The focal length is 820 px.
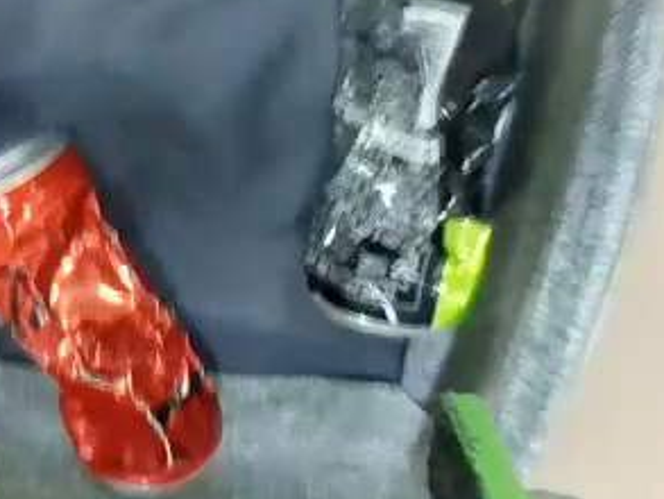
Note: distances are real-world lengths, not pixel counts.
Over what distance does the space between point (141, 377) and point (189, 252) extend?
0.057 meters

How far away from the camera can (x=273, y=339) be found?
30.3cm

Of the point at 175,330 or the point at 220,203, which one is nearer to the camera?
the point at 175,330

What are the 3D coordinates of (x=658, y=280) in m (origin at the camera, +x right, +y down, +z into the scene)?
(0.137, 0.014, 0.327)

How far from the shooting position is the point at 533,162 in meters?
0.252

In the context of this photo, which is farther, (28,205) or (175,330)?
(175,330)

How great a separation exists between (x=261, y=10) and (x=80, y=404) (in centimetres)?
13.7

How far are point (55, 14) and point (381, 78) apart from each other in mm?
103

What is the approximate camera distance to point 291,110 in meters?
0.263

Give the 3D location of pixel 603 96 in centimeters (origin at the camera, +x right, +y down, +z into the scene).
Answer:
(7.3, -3.9, 20.9)

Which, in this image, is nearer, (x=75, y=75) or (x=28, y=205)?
(x=28, y=205)

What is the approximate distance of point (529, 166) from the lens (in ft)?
0.843

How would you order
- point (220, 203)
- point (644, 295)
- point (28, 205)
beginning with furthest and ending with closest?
point (644, 295) → point (220, 203) → point (28, 205)

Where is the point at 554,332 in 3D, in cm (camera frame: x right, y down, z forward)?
(6.6, 2.4, 23.8)

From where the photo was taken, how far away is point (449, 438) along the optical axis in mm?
142

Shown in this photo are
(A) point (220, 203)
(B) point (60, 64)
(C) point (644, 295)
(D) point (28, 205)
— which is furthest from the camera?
(C) point (644, 295)

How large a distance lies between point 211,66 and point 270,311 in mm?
93

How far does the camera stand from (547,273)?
23.6 cm

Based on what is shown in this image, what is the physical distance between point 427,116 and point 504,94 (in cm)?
2.4

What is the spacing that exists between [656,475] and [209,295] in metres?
0.251

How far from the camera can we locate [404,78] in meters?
0.225

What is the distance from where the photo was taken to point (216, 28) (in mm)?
247

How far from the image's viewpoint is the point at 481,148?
0.760 feet
